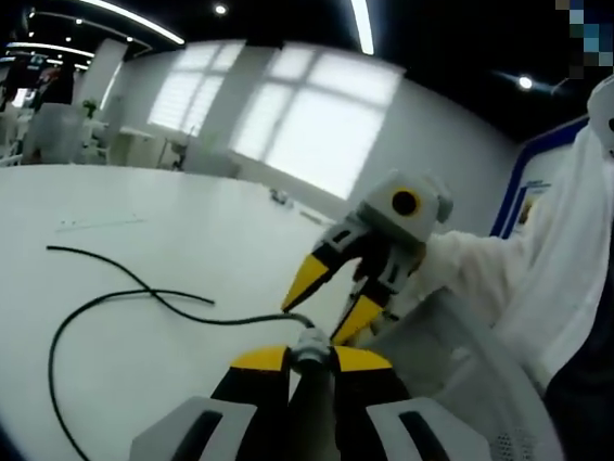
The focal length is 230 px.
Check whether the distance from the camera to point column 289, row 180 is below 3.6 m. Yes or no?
Yes.
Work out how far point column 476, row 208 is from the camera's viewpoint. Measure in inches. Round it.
I'd estimate 76 in.
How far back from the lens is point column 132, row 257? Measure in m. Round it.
0.37 m.
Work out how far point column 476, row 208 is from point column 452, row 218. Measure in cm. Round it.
It comes to 31 cm.
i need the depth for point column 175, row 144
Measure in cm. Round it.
258 cm from the camera.
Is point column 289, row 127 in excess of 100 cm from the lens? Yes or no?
Yes.
